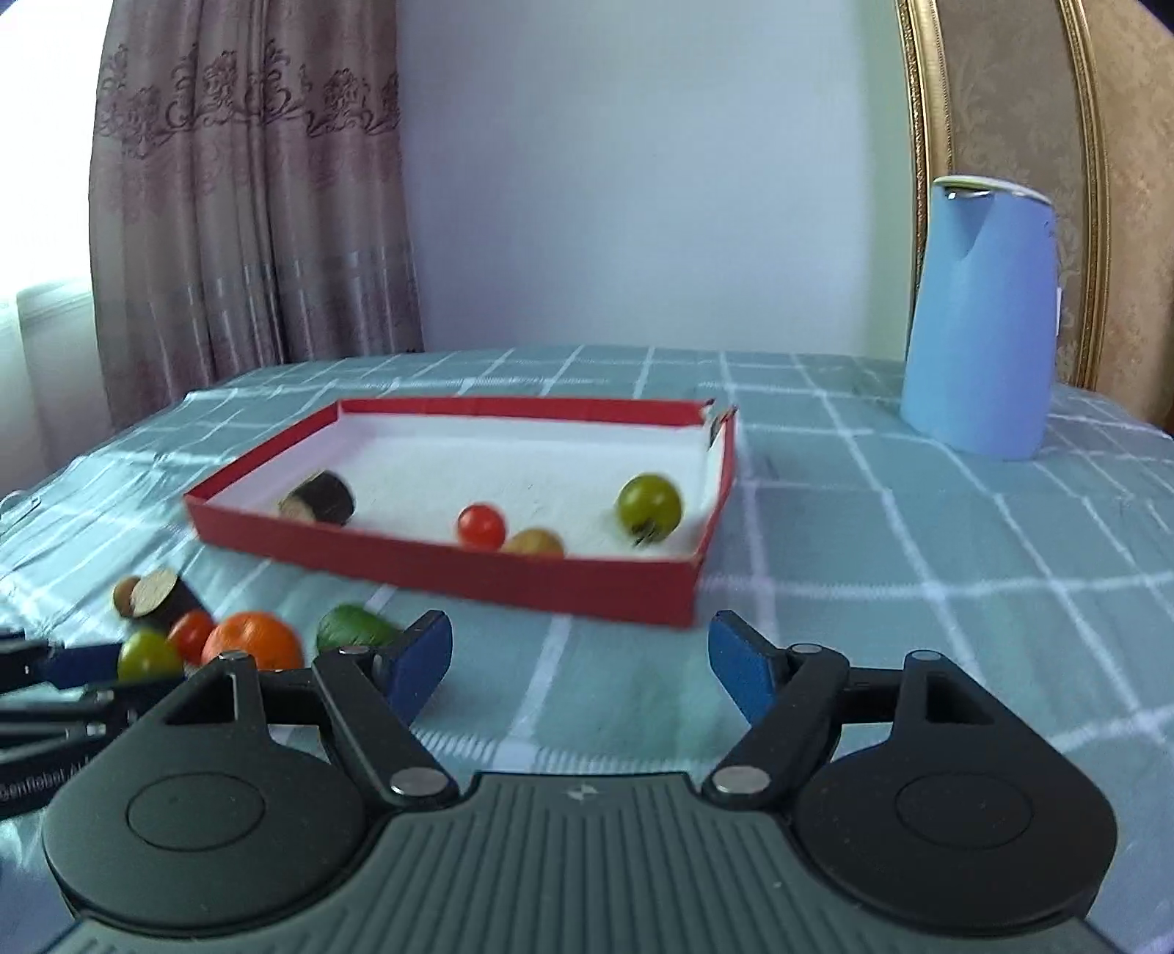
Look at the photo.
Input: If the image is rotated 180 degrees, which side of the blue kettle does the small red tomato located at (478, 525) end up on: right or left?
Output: Right
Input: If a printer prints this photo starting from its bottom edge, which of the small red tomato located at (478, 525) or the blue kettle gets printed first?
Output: The small red tomato
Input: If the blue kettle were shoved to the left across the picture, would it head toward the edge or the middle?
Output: The middle
